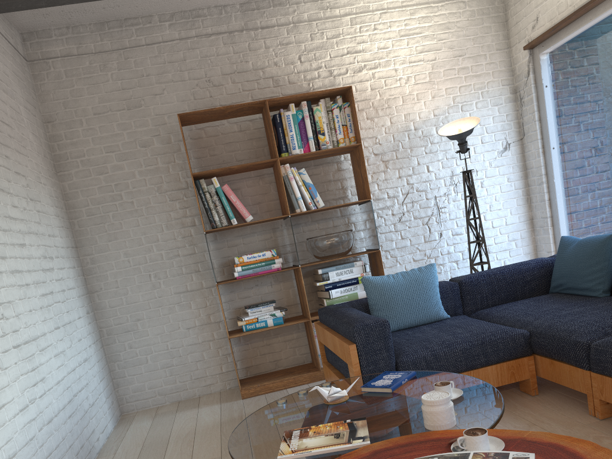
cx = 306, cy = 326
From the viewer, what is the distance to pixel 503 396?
307cm

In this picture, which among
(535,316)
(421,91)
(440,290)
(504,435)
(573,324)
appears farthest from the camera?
(421,91)

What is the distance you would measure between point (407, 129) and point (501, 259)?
4.74 feet

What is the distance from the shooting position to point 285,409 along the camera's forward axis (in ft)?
7.58

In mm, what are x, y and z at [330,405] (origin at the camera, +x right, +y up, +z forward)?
(106, -338, 2234)

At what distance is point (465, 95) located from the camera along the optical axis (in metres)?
4.50

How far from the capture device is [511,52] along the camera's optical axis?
452cm

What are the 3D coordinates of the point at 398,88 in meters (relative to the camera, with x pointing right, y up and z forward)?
(0.79, 2.02, 4.40)

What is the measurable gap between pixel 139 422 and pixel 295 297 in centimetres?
162

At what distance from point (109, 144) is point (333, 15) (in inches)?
82.0

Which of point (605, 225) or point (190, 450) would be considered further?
point (605, 225)

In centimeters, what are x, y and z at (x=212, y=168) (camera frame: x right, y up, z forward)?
(-76, 128, 424)

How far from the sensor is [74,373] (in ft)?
11.1

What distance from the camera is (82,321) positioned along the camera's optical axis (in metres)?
3.82

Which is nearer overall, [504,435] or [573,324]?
[504,435]

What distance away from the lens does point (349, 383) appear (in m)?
2.49

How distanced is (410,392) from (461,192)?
2982 millimetres

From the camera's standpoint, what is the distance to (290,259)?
14.6 feet

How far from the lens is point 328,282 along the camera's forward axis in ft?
13.6

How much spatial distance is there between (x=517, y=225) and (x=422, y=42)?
1.78 metres

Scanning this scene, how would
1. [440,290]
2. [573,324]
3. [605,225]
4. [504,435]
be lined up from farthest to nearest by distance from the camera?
[605,225] > [440,290] > [573,324] > [504,435]

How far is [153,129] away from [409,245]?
2333 millimetres

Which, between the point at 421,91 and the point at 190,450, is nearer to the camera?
the point at 190,450
